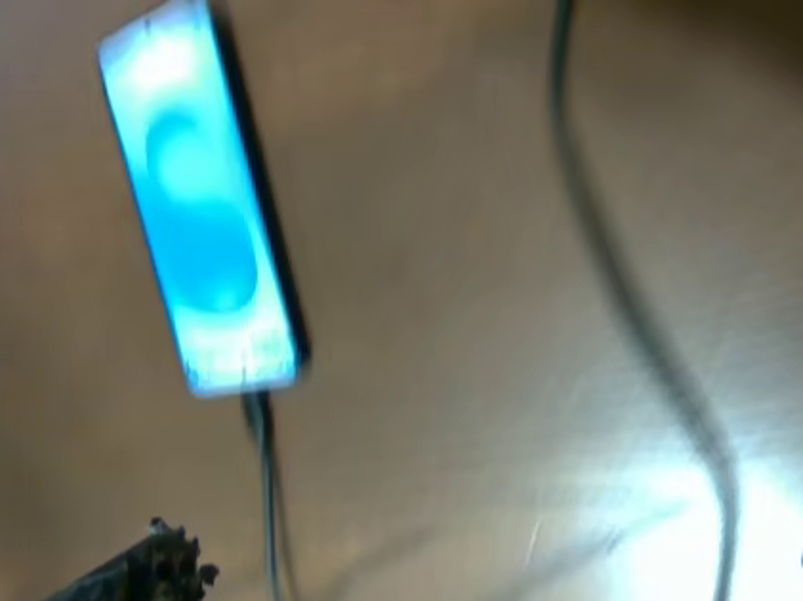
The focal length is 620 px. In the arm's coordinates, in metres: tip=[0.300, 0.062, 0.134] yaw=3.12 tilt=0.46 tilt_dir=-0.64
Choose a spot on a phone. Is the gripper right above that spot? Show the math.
Phone: pixel (168, 63)
Going straight down, the gripper lands at: (630, 377)
Offset right in the image ≈ -0.201 m
Offset up in the image ≈ 0.125 m
Image right, in the arm's axes = (cos(yaw), sin(yaw)) = (cos(3.12), sin(3.12)) = (-1.000, 0.022)
Image up, in the arm's axes = (-sin(yaw), cos(yaw)) = (-0.022, -1.000)
Move = offset right × image right + offset up × image up = -0.201 × (-1.000, 0.022) + 0.125 × (-0.022, -1.000) = (0.198, -0.129) m
Target = tip + move = (0.300, 0.062) + (0.198, -0.129) = (0.498, -0.067) m
Distance to move = √(0.198² + (-0.129)²) = 0.236 m
Lined up (within 0.02 m)? 0.236 ≥ 0.02, so no
